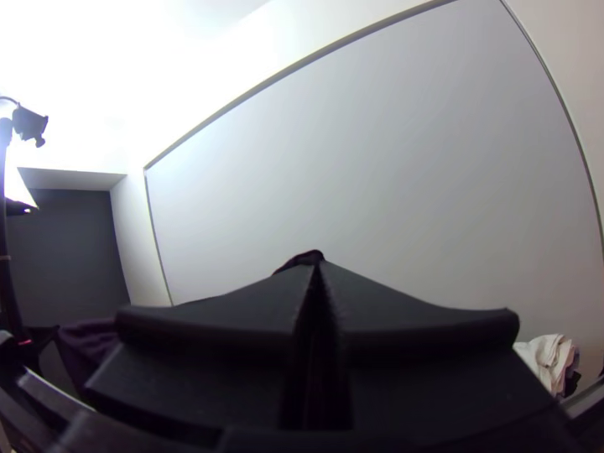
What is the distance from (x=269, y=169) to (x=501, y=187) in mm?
778

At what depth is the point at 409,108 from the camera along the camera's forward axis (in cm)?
77.9

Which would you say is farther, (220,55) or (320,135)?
(220,55)

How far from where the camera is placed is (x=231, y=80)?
1.086m

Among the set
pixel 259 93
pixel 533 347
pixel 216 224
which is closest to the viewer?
pixel 533 347

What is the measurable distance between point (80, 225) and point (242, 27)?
163.6 cm

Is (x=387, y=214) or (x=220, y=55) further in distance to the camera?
(x=220, y=55)

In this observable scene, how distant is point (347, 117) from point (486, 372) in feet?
3.040

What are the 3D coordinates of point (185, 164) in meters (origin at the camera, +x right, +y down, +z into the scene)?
(-0.544, -0.274, 1.245)

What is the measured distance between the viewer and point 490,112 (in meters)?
0.664

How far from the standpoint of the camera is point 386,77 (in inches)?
31.49

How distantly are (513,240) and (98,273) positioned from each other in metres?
2.215

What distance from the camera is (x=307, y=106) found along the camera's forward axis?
93.7 centimetres

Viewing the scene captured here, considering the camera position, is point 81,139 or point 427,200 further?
point 81,139

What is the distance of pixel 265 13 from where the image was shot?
38.82 inches

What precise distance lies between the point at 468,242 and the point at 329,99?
0.643 meters

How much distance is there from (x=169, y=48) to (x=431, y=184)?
1405 millimetres

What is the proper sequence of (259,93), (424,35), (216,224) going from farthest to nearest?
(216,224) > (259,93) > (424,35)

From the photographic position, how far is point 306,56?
91.6cm

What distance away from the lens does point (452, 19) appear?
0.665 m

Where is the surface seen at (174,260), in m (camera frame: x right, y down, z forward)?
(-0.631, 0.181, 1.334)

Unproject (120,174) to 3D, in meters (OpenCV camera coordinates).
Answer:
(-1.174, -0.299, 1.567)

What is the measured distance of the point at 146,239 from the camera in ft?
4.786
